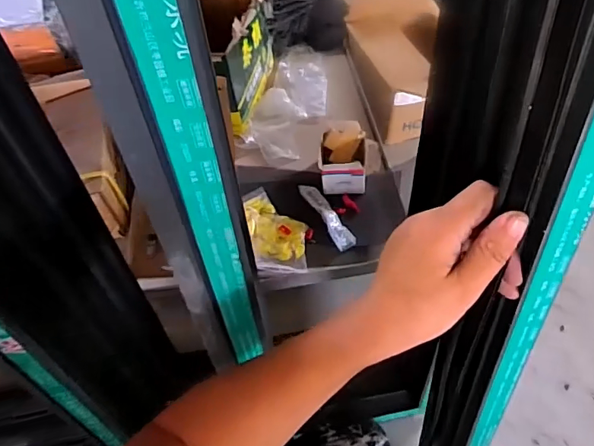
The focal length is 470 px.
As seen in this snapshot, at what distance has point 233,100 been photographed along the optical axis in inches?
43.85

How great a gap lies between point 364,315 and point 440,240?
7.8 cm

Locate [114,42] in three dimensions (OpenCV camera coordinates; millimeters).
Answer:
(-86, -86, 229)

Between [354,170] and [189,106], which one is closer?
[189,106]

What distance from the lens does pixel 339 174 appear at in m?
1.004

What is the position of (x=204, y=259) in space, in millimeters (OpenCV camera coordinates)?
(-66, 25, 356)

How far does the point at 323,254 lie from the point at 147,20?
0.778m

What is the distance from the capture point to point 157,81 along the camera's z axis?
243 mm

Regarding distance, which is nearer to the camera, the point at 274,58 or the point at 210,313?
the point at 210,313

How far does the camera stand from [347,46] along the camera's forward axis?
1358mm

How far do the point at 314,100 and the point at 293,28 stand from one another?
0.297 metres

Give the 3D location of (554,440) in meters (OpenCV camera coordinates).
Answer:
(0.483, 0.404, 0.875)

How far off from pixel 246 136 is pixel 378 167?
32.6 cm

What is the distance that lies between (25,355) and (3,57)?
30.5 centimetres

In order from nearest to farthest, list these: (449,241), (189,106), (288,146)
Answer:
(189,106) < (449,241) < (288,146)

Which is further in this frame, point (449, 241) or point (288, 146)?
point (288, 146)

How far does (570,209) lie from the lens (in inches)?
10.79

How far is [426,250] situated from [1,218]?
42.0 cm

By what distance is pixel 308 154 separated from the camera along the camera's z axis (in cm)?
113.5

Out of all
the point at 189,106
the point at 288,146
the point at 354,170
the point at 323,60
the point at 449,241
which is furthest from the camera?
the point at 323,60

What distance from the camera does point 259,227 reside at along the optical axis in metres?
1.005

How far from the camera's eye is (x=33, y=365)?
55.4 cm

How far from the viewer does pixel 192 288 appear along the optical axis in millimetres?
385
